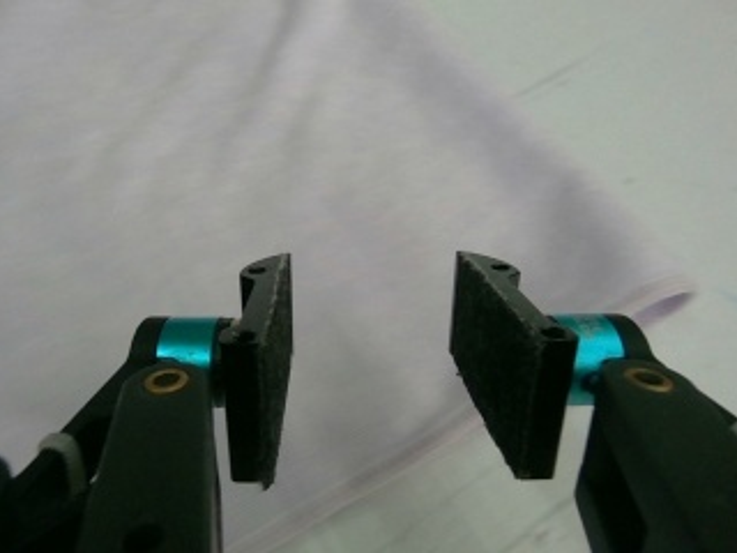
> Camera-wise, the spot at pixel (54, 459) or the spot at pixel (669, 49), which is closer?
The spot at pixel (54, 459).
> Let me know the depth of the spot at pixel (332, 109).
22.3 cm.
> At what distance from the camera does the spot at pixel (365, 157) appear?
21.1 cm.
